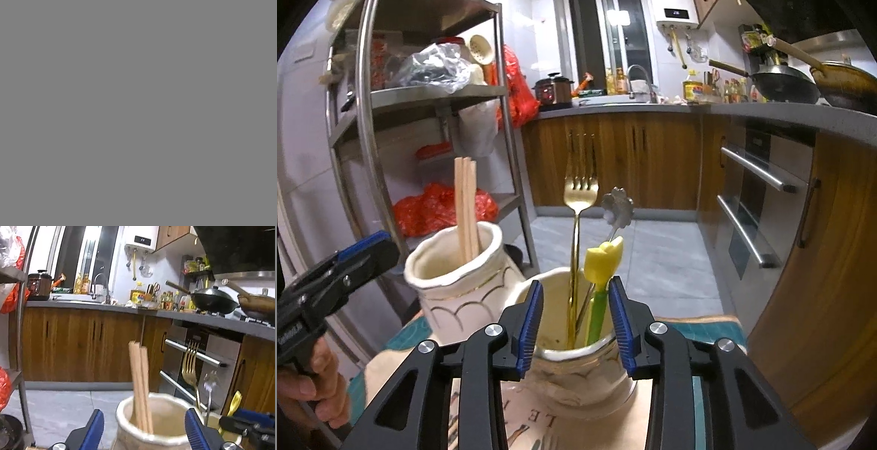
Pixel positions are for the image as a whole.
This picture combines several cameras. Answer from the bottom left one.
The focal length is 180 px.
Find the real distance, not the image one, between the spot at pixel <180, 334> and the spot at pixel <238, 327>.
17.8 in
What distance separates the spot at pixel <6, 277> from the camera?
19.9 in
what is distance between the spot at pixel <6, 277> and the spot at pixel <113, 348>
45.4 in
how much further is the spot at pixel <77, 304> than the spot at pixel <180, 334> from the cam
13.8 in
is the spot at pixel <113, 348> closer than 100 in to the camera
Yes
The spot at pixel <238, 327> and the spot at pixel <267, 342>: which of them is farther from the lens?
The spot at pixel <238, 327>
How far is it from the spot at pixel <54, 318> over to the spot at pixel <267, 342>?
56.7 in
What's the depth of the spot at pixel <54, 318> in this frame?
53.6 in
